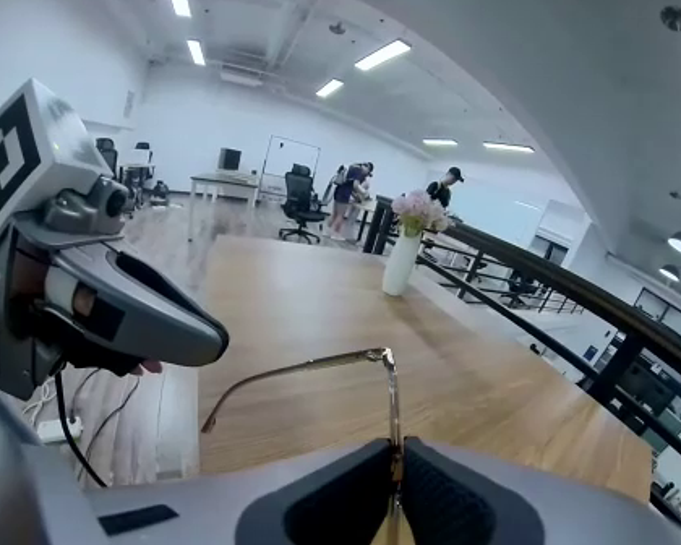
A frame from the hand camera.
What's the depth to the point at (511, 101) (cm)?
about 160.2 cm

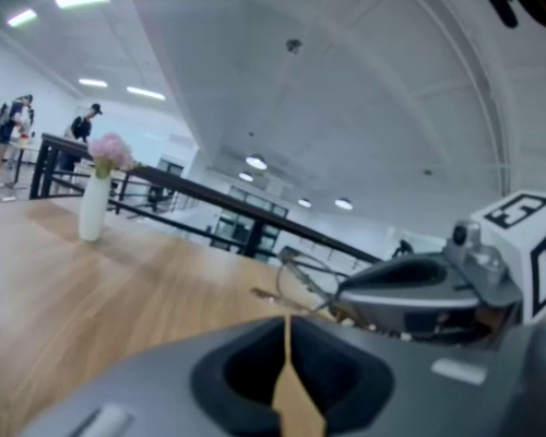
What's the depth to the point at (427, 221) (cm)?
about 420.1 cm

